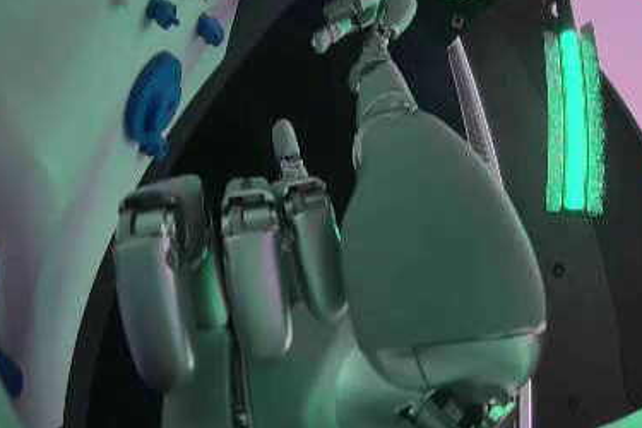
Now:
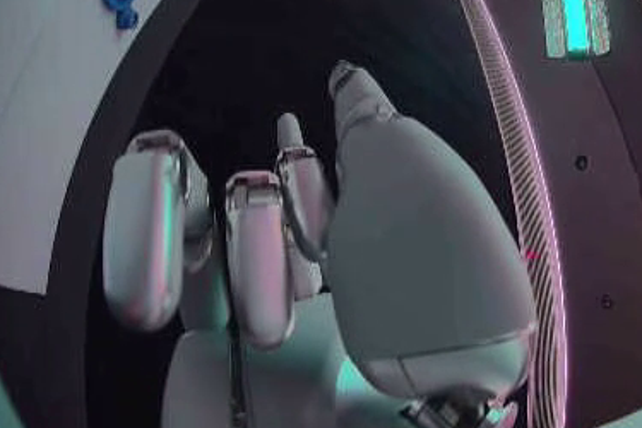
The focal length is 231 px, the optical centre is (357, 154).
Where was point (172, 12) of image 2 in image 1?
[195, 108]
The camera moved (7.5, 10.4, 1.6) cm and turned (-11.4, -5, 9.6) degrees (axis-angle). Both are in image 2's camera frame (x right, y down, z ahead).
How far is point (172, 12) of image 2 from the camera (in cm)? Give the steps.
Match in image 1: (195, 108)
Lens distortion: too large to triangulate
Estimated depth ≈ 25.9 cm
